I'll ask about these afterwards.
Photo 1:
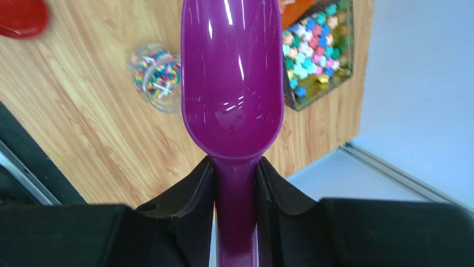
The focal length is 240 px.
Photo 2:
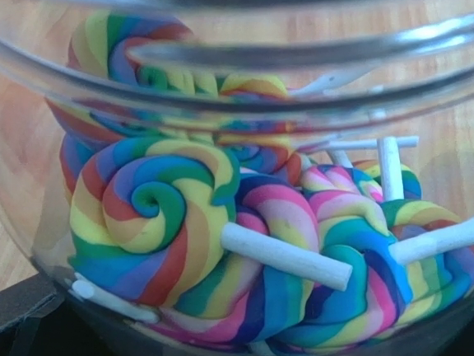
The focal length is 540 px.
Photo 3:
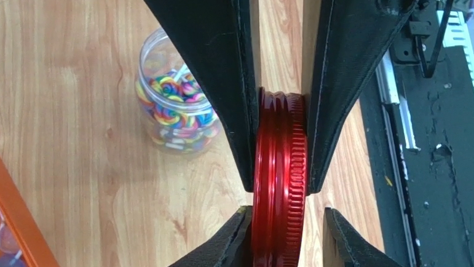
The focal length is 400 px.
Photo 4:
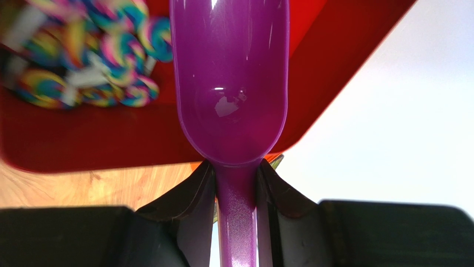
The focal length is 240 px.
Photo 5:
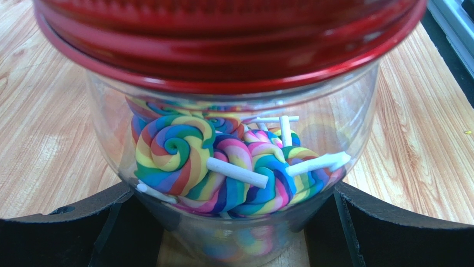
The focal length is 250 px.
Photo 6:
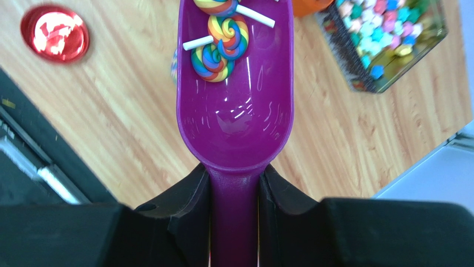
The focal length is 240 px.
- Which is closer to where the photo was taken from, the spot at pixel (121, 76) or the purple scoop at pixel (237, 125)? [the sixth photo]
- The purple scoop at pixel (237, 125)
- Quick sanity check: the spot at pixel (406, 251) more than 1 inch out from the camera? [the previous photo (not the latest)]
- Yes
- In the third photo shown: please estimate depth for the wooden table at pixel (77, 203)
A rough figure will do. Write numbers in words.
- Fifteen inches
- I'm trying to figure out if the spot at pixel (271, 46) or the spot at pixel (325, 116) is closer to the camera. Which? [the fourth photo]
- The spot at pixel (271, 46)
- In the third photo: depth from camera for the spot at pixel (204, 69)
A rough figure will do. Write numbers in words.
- Four inches
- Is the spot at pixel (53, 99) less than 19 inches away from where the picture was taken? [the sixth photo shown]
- Yes
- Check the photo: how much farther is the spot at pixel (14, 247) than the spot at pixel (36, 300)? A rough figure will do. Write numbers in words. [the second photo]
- Three inches
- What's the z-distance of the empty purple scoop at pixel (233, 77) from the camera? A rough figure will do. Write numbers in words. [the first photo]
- Five inches
